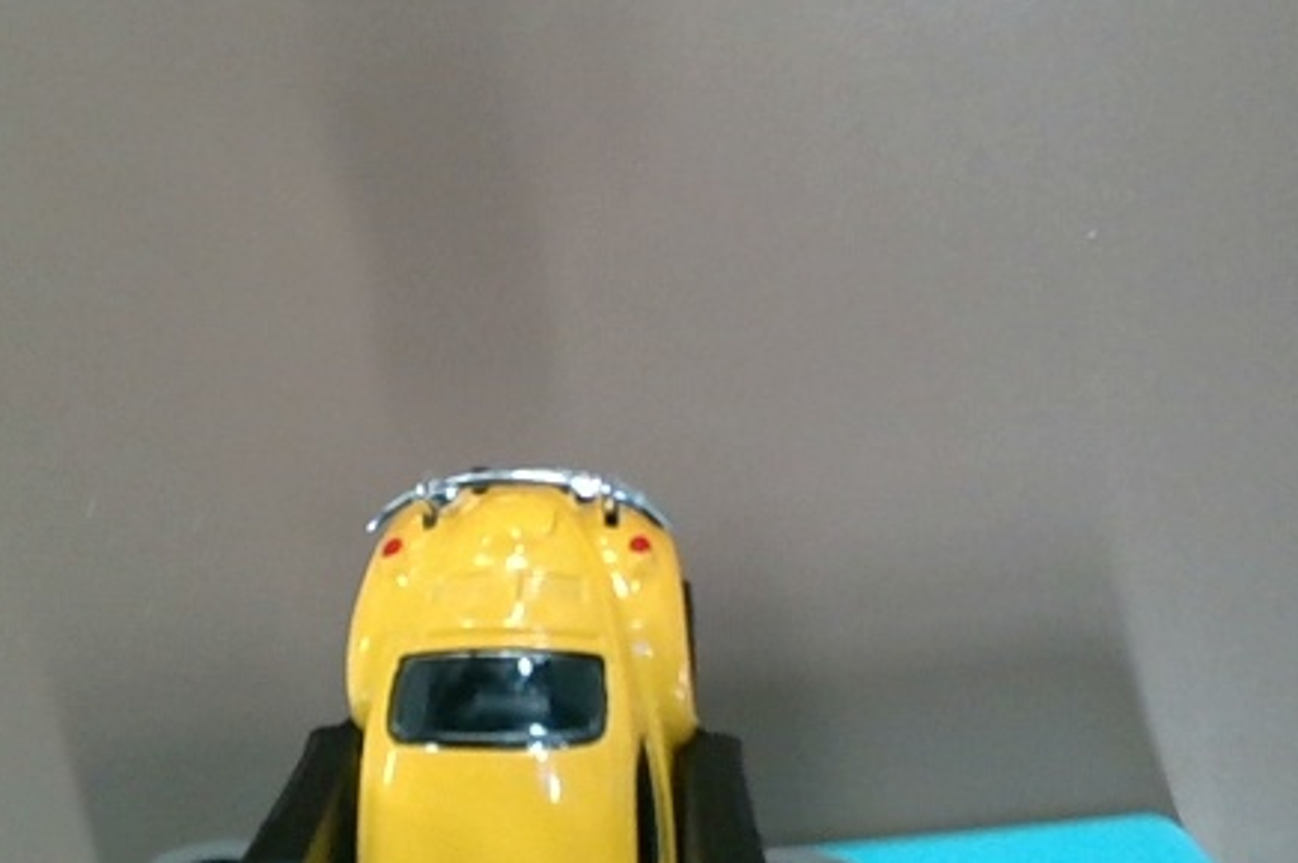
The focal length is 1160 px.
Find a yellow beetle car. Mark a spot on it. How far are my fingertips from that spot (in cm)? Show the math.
Where the fingertips would meet: pixel (532, 799), depth ≈ 16.4 cm
Yellow beetle car: pixel (519, 674), depth ≈ 14.1 cm
Ahead = object depth - fingertip depth = 14.1 - 16.4 = -2.3 cm
Right of the fingertips ≈ 0.0 cm
Down from the fingertips ≈ -2.4 cm
Straight-line distance = √(ahead² + right² + down²) = √((-2.3)² + 0.0² + (-2.4)²) = 3.3 cm
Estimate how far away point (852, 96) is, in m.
0.315
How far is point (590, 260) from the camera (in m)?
0.332
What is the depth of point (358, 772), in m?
0.149
